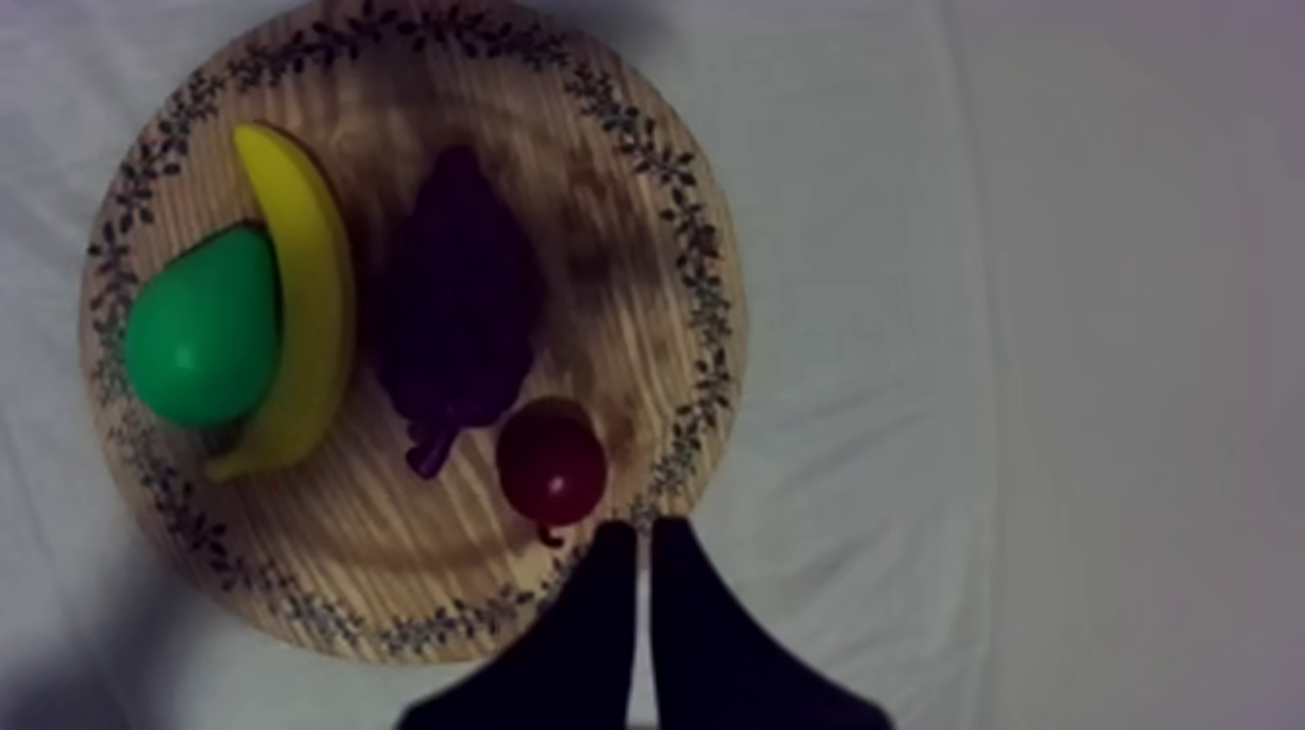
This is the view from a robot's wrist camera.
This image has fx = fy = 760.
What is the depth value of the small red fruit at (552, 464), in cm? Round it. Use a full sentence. In camera coordinates, the small red fruit at (552, 464) has a depth of 31 cm.
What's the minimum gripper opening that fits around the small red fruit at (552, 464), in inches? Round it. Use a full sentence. Side to side, the width of the small red fruit at (552, 464) is about 2 in.
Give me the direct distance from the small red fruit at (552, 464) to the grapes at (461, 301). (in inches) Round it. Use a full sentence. A string stretched from the small red fruit at (552, 464) to the grapes at (461, 301) would measure 3 in.
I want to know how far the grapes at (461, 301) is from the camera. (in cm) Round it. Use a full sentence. The grapes at (461, 301) appears at a camera distance of 28 cm.
